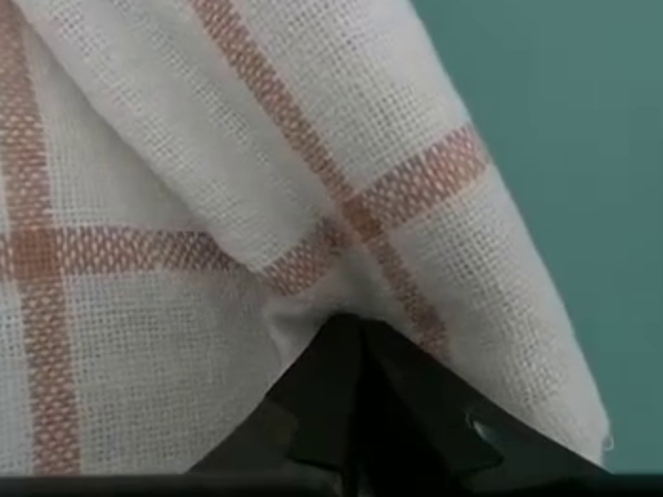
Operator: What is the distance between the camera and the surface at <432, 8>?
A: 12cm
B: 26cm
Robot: A
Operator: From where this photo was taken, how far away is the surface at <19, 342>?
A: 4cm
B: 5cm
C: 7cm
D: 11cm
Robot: D
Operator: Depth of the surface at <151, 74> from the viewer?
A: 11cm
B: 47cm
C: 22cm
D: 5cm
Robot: A
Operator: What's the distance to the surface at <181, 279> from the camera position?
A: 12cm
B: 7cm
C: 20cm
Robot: A
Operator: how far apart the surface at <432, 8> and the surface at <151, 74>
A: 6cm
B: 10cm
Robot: A
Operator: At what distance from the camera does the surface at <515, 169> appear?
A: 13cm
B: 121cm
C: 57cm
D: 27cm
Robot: A
